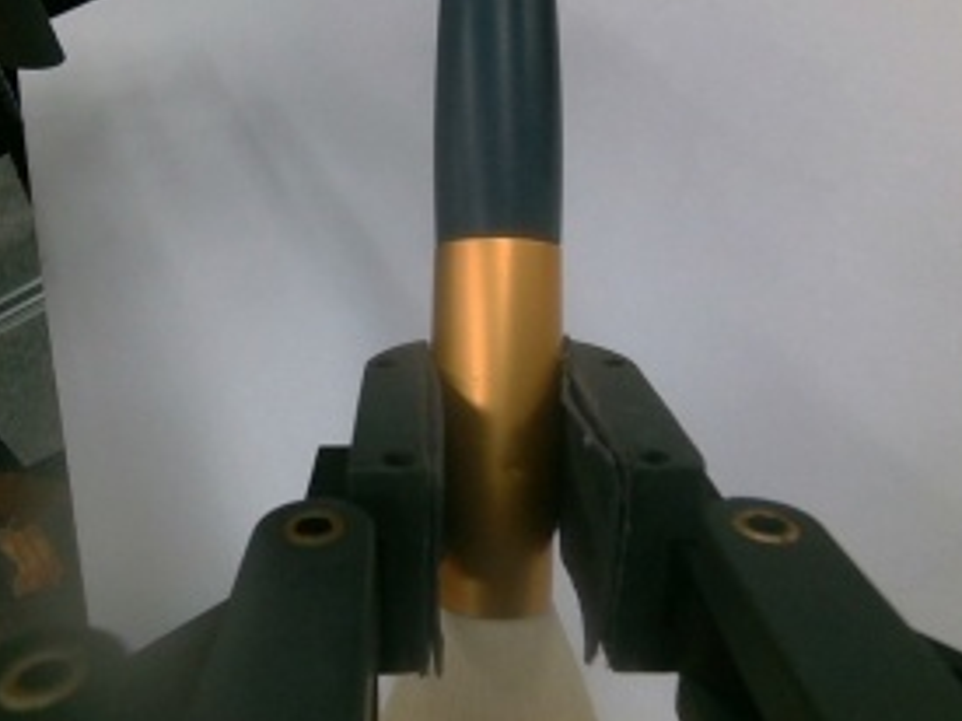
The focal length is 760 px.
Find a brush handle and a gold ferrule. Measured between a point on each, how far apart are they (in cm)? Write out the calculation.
Brush handle: at (494, 22), depth ≈ 8.3 cm
Gold ferrule: at (494, 306), depth ≈ 8.2 cm
Difference across the image ≈ 3.1 cm
Depth difference = 8.3 - 8.2 = 0.1 cm
Distance = √(difference across the image² + depth difference²) = √(3.1² + 0.1²) = 3.1 cm
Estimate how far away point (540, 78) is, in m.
0.084
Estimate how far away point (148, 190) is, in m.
0.320
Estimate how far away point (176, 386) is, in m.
0.257
